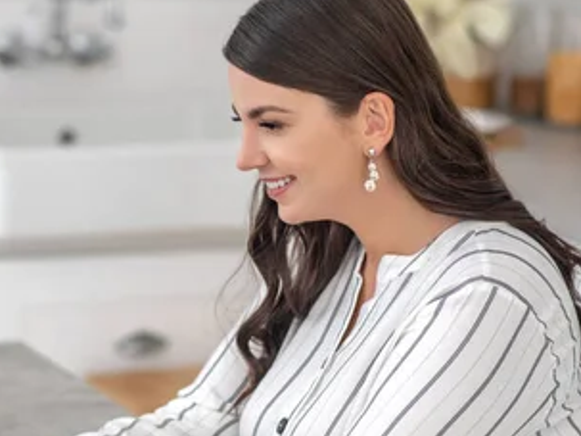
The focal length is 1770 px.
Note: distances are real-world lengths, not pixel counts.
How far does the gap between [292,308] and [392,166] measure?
284 mm

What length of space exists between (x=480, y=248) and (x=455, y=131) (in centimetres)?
16

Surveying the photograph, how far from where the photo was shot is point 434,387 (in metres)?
1.79

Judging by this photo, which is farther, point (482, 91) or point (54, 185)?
point (482, 91)

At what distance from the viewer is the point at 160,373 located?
405cm

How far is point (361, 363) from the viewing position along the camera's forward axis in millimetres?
1967

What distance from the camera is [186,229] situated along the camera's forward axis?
3.98 m

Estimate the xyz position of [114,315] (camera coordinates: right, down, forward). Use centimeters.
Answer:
(-40, 22, 399)

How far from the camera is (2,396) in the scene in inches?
90.5

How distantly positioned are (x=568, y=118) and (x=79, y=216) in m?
1.35

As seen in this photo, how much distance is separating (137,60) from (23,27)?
0.33 meters

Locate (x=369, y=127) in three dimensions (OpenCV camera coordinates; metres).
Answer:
(0.09, -0.10, 1.96)

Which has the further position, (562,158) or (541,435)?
(562,158)

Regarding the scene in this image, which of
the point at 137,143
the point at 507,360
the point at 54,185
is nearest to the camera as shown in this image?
the point at 507,360

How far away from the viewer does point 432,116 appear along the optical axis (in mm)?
1982

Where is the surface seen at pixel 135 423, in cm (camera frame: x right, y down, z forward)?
(-19, 25, 212)

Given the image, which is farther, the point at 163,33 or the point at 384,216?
the point at 163,33

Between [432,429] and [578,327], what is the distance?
240 millimetres

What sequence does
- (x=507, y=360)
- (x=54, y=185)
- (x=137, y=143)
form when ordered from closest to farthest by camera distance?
1. (x=507, y=360)
2. (x=54, y=185)
3. (x=137, y=143)

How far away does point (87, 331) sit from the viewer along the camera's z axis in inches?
156

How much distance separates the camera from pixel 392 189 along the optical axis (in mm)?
2011

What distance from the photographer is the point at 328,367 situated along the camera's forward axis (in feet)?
6.73

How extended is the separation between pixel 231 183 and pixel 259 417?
6.12 feet
